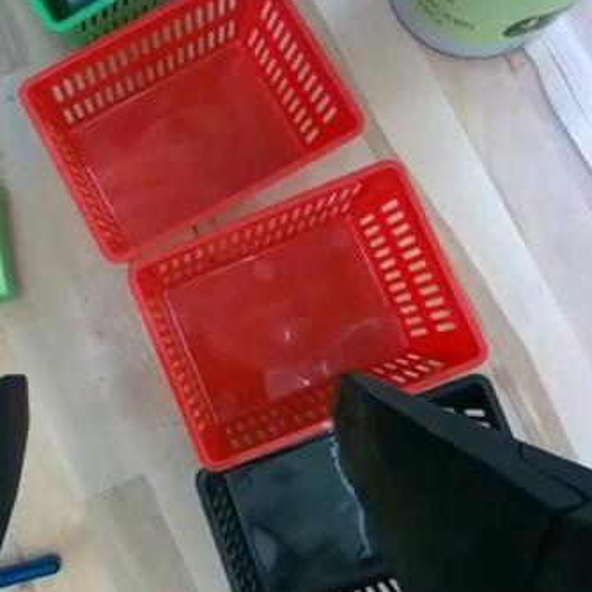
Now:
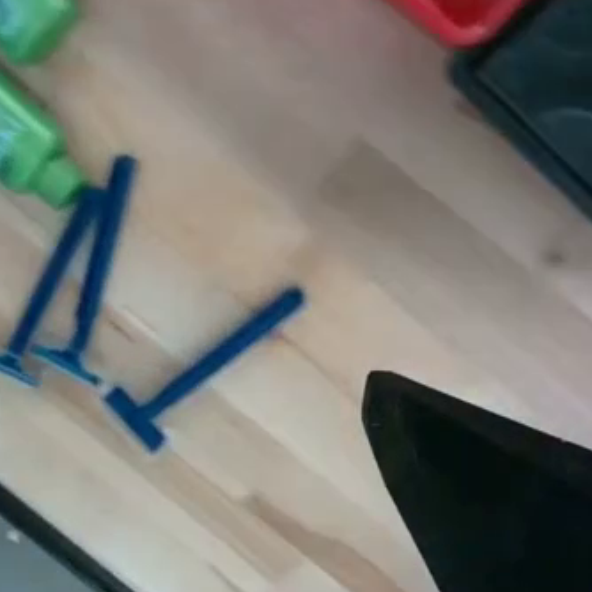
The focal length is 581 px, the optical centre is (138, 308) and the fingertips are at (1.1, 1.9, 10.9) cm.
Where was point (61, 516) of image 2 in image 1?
out of view
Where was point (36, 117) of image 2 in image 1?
out of view
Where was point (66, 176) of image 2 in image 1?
out of view
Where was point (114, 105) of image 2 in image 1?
[1, 363]
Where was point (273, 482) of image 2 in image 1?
out of view
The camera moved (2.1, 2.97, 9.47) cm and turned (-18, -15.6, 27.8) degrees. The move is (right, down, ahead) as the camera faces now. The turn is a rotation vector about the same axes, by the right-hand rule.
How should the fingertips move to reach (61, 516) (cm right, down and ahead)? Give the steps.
Same point in image 1: out of view, so can't triangulate
Depth by eye ≈ 34.8 cm
Right of the camera = (x − centre x) × depth ÷ focal length = (61 − 138) × 34.8 ÷ 581 = -4.6 cm
Down from the camera = (y − centre y) × depth ÷ focal length = (516 − 308) × 34.8 ÷ 581 = 12.5 cm
Offset = (right, down, depth) − fingertips = (-4.6, 12.5, 34.8) − (1.1, 1.9, 10.9) = (-5.7, 10.6, 23.9) cm
Would closing now pinch that exact spot? no
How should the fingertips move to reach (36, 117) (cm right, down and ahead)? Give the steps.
Same point in image 1: out of view, so can't triangulate
Depth by eye ≈ 25.7 cm
Right of the camera = (x − centre x) × depth ÷ focal length = (36 − 138) × 25.7 ÷ 581 = -4.5 cm
Down from the camera = (y − centre y) × depth ÷ focal length = (117 − 308) × 25.7 ÷ 581 = -8.4 cm
Offset = (right, down, depth) − fingertips = (-4.5, -8.4, 25.7) − (1.1, 1.9, 10.9) = (-5.6, -10.3, 14.8) cm
Would closing now pinch that exact spot? no
